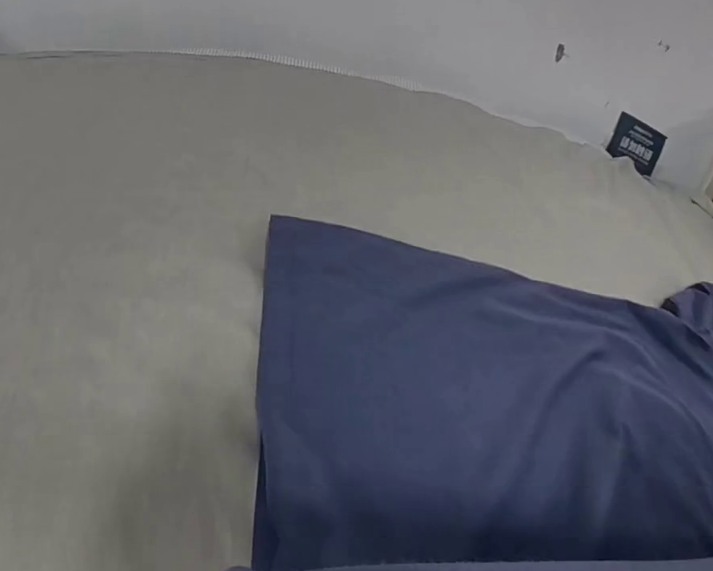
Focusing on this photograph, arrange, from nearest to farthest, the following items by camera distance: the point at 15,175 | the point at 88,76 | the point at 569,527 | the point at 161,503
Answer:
the point at 161,503, the point at 569,527, the point at 15,175, the point at 88,76

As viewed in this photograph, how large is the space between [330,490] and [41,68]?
0.781 meters

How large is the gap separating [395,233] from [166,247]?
0.184m

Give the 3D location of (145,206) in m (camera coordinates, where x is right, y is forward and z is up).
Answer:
(-0.159, 0.327, 0.067)

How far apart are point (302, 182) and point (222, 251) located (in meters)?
0.131

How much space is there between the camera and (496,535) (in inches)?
8.30

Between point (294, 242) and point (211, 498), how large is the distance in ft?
0.657

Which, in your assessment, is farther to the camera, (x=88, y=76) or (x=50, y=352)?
(x=88, y=76)

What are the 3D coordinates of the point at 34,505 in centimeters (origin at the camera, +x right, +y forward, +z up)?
(-13.9, 14.7, -9.5)

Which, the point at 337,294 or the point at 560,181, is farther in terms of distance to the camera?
the point at 560,181

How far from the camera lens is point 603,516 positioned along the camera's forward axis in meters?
0.237

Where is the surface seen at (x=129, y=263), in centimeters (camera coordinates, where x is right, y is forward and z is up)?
(-14.7, 27.5, 1.9)

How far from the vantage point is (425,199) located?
0.450 m

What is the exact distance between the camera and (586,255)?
48.1 centimetres

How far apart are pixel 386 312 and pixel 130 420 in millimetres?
175

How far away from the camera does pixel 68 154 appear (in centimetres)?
37.0

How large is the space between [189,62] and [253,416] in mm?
664

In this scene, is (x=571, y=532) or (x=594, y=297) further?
(x=594, y=297)

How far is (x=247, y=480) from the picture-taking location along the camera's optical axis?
192mm

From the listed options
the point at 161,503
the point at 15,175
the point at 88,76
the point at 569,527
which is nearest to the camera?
the point at 161,503

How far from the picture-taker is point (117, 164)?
1.209 feet

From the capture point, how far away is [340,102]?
625 mm

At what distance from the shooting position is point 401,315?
0.999ft
